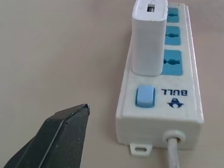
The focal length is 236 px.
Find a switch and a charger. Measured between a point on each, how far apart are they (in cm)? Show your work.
Switch: pixel (144, 96), depth ≈ 15.9 cm
Charger: pixel (149, 35), depth ≈ 15.5 cm
Offset in the image plane ≈ 4.1 cm
Depth offset = 15.9 - 15.5 = 0.4 cm
Straight-line distance = √(offset in the image plane² + depth offset²) = √(4.1² + 0.4²) = 4.1 cm
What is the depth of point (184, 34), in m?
0.222
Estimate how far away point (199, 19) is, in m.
0.312
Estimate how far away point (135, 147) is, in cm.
17.2
